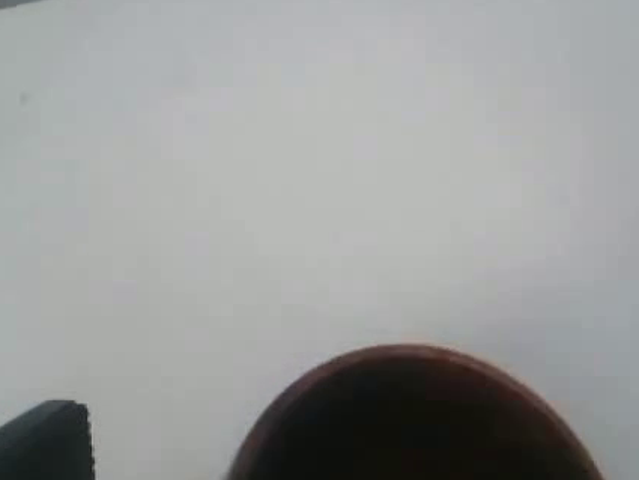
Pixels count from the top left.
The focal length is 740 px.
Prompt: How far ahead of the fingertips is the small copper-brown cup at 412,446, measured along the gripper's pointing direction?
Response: about 1.4 inches

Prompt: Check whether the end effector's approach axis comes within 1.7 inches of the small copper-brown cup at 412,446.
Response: yep

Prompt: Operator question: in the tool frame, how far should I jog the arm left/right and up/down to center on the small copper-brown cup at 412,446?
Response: 0.3 inches right; 1.0 inches down

